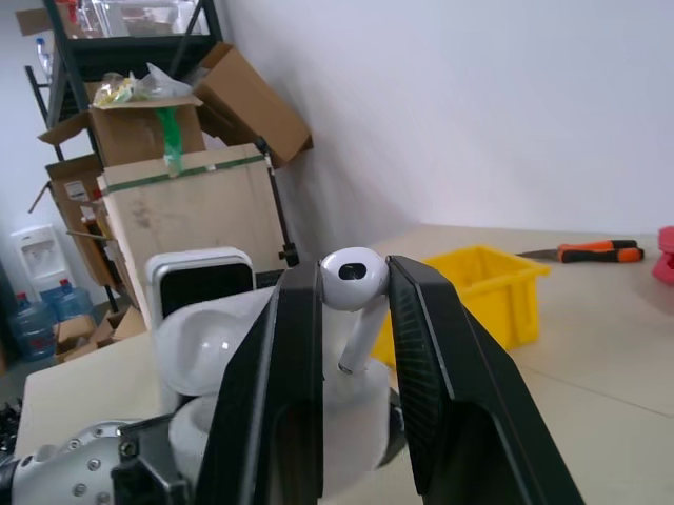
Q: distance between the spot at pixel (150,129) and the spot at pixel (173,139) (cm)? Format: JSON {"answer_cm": 7.3}
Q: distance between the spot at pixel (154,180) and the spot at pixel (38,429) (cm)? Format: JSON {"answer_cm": 63.0}
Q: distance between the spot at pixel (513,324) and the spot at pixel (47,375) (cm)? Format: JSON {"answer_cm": 65.3}
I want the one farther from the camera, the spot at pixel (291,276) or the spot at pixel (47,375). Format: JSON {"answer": "spot at pixel (47,375)"}
